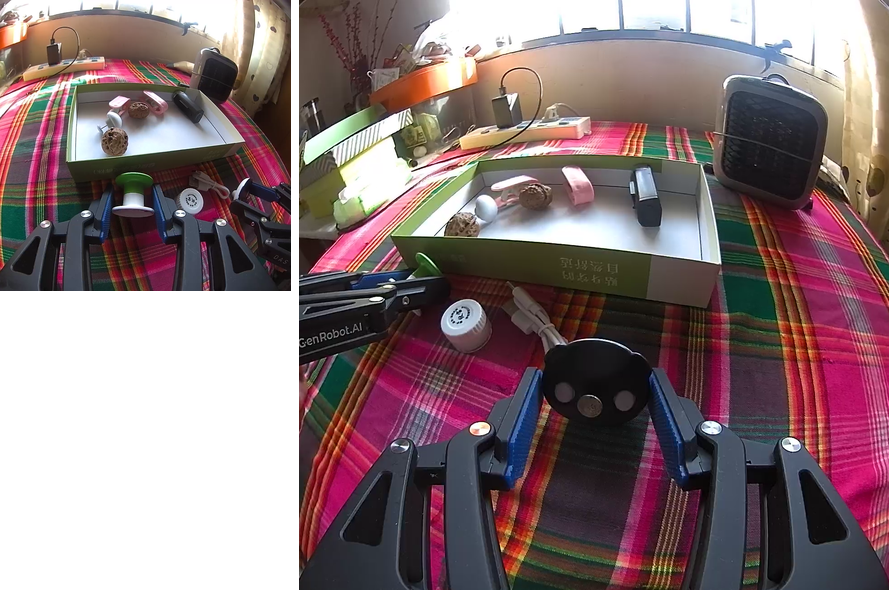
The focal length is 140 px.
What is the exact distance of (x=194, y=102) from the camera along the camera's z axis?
229 millimetres

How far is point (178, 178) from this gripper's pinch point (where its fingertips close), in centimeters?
5.7

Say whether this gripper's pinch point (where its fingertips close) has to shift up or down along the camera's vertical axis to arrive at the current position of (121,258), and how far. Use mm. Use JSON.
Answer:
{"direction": "down", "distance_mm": 54}

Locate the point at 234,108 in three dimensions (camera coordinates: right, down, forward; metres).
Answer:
(0.288, -0.119, 0.367)

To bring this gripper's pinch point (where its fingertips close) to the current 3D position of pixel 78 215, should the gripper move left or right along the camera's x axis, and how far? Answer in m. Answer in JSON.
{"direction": "left", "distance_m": 0.028}

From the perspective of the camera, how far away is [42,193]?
0.340 feet

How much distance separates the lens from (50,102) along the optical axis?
197 millimetres

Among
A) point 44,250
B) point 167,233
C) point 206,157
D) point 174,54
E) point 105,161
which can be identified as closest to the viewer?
point 44,250

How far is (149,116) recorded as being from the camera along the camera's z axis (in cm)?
21.6

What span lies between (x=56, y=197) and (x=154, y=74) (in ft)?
1.298

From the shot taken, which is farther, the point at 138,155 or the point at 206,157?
the point at 206,157

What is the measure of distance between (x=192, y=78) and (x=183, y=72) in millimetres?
220

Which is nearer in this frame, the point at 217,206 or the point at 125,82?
the point at 217,206

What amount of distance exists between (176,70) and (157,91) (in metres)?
0.333

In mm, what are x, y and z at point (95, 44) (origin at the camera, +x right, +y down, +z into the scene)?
(-188, -409, 417)

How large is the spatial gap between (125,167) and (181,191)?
0.069 metres

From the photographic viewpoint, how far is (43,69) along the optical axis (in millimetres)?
264

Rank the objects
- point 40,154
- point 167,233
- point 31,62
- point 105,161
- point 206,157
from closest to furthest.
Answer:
point 167,233, point 105,161, point 40,154, point 206,157, point 31,62

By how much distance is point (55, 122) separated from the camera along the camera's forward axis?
0.556 ft

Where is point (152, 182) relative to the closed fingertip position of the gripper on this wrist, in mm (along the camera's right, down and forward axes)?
(19, -10, -14)

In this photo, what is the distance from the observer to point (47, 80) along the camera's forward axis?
0.866 feet

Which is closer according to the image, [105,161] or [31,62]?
[105,161]

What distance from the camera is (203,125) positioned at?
23.7cm

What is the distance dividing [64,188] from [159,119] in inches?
6.55

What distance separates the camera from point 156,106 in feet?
0.713

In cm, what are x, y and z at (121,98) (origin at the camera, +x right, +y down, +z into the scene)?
(-3.5, -7.0, 19.4)

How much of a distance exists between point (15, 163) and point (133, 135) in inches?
6.36
